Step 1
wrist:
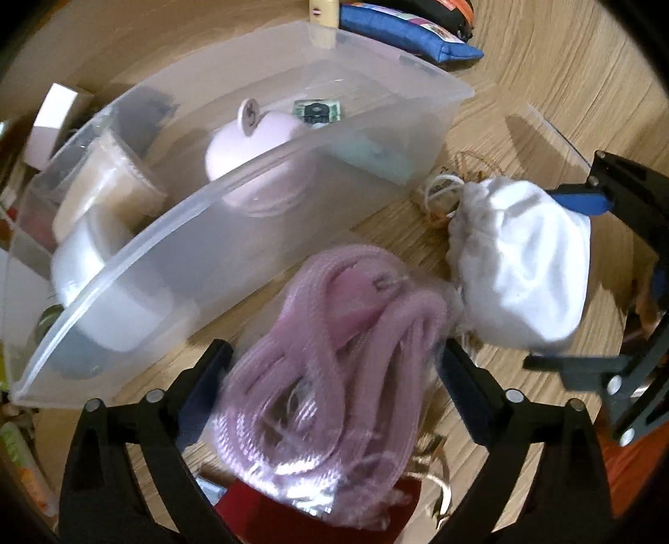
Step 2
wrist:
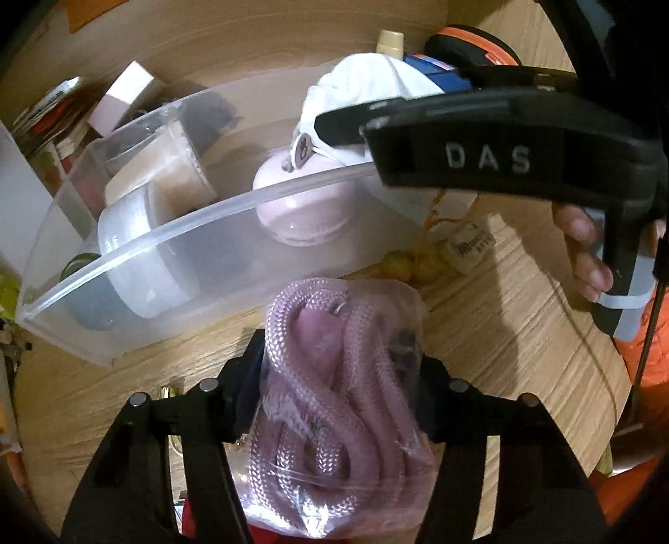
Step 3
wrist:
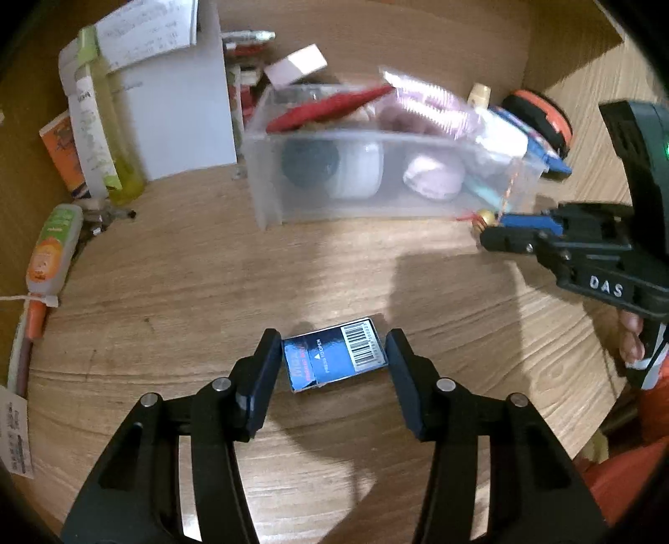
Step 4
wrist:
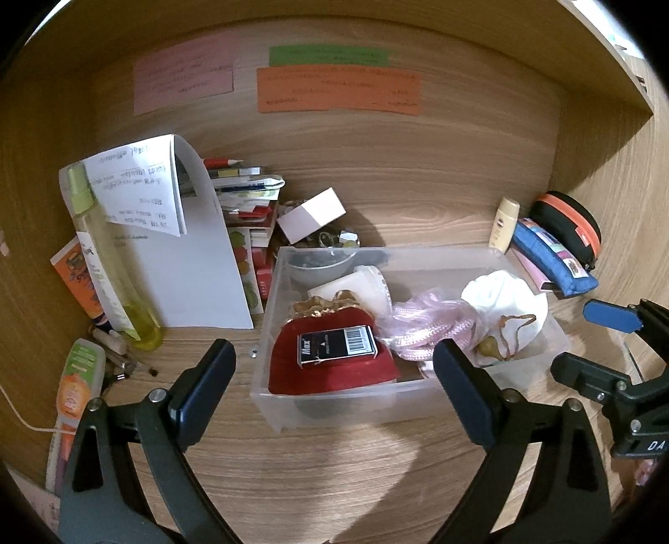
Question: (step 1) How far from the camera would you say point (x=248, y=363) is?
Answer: 86 mm.

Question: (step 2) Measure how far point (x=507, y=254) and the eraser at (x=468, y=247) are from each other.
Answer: 37 mm.

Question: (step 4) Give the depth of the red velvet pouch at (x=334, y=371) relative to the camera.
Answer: 149 mm.

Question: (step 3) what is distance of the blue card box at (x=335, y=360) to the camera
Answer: 118 mm.

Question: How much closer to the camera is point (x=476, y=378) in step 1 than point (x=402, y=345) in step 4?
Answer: 92 mm.

